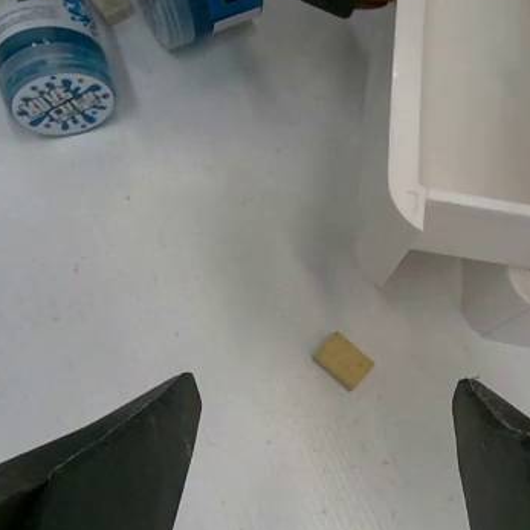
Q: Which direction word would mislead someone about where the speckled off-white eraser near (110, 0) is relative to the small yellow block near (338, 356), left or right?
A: right
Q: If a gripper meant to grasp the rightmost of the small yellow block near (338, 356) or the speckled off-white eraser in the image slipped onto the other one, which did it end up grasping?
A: the speckled off-white eraser
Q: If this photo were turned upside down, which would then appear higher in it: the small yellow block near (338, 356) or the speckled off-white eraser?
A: the small yellow block
